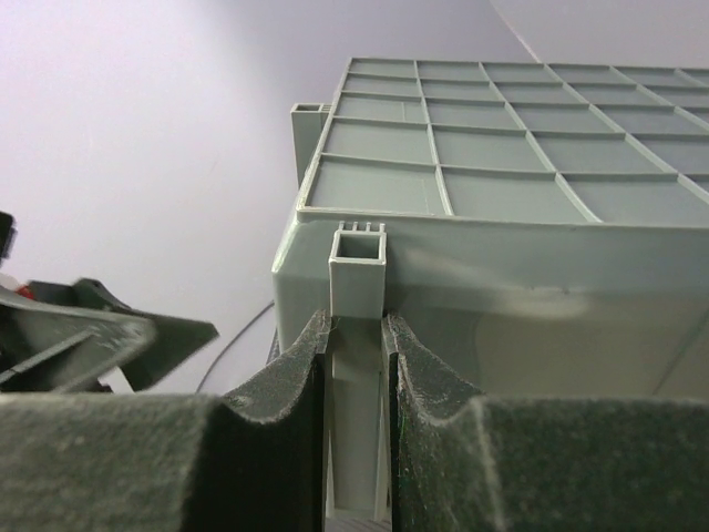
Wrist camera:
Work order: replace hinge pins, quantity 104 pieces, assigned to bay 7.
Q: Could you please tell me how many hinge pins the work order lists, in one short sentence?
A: The work order lists 104 pieces.
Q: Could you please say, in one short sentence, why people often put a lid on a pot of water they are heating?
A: A lid keeps the heat in so the water boils sooner.
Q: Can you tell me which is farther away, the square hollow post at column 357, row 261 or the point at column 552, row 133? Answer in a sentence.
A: The point at column 552, row 133 is the farther one.
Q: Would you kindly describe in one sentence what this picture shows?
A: Two dark gripper fingers are on either side of a square hollow post on a grey-green plastic container with a grid of raised ribs, with a pale, plain surface behind it.
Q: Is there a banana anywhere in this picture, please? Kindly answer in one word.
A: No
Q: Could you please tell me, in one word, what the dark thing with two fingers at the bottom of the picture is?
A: Gripper
